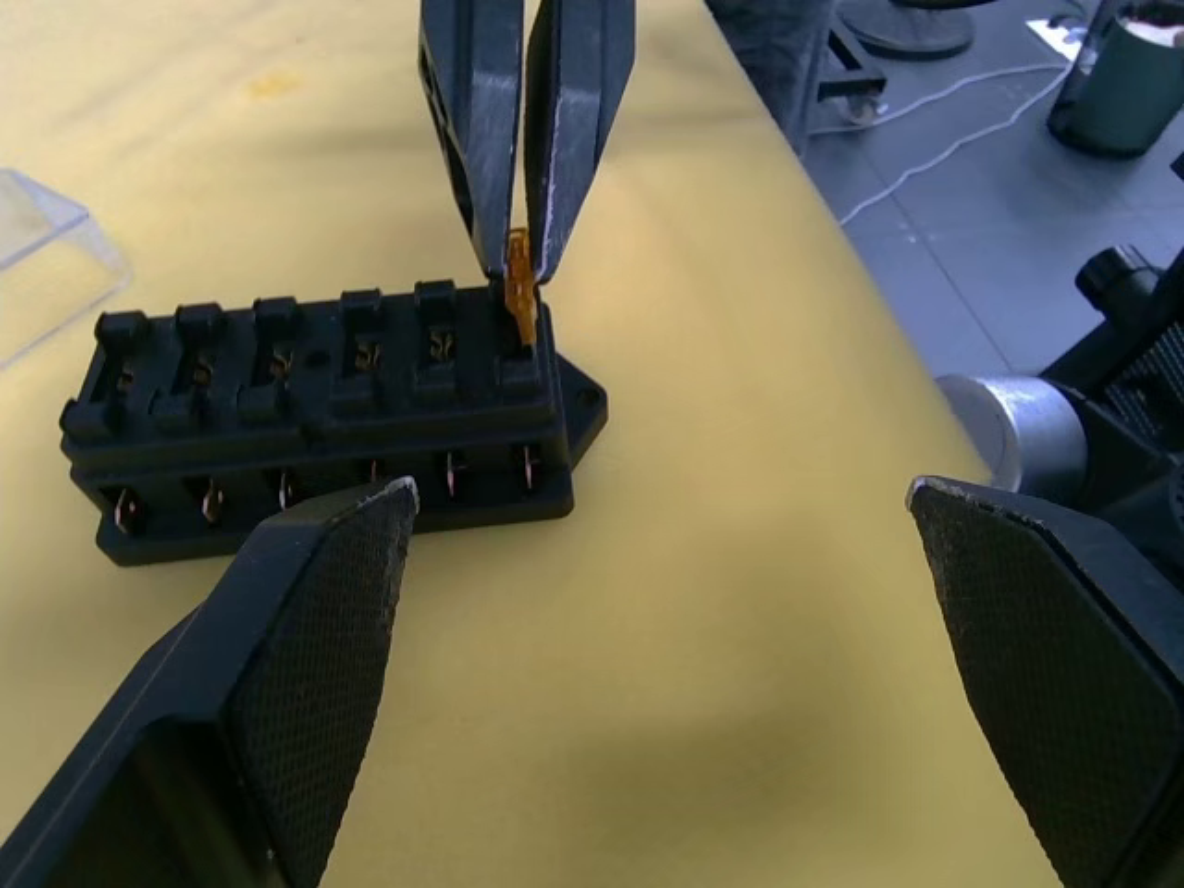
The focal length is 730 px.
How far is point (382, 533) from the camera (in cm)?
9.1
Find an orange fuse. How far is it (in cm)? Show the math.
Location: (517, 289)
Opposite edges: (520, 226), (520, 341)
Size in the image = 341 - 226 = 115 px
Real size ≈ 2.0 cm
Distance from the camera = focal length × real size / size in the image = 730 × 2.0 / 115 = 12.7 cm
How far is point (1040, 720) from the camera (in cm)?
7.3
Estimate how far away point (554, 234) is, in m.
0.130
